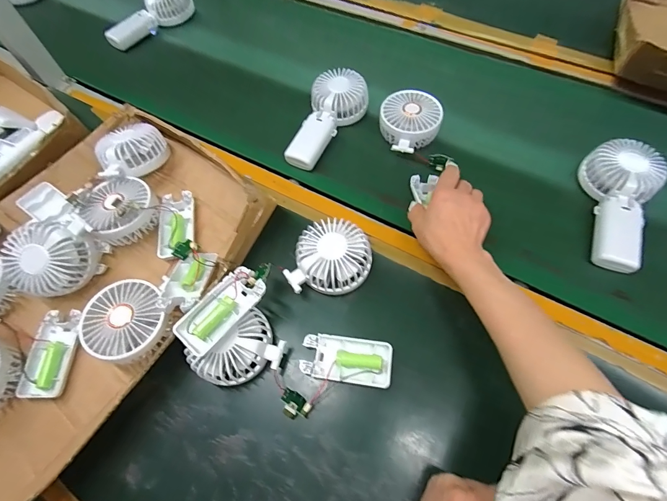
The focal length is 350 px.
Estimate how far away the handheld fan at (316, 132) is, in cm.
52.6
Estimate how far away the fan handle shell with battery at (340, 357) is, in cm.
37.9
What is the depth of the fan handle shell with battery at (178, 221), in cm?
45.3
